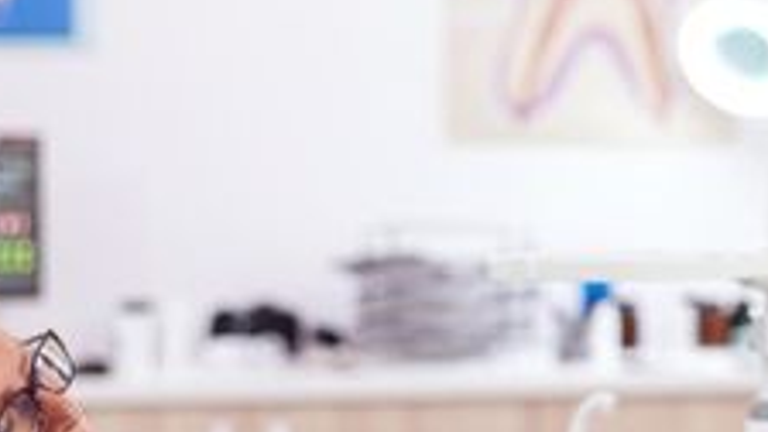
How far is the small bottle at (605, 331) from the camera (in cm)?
379.7
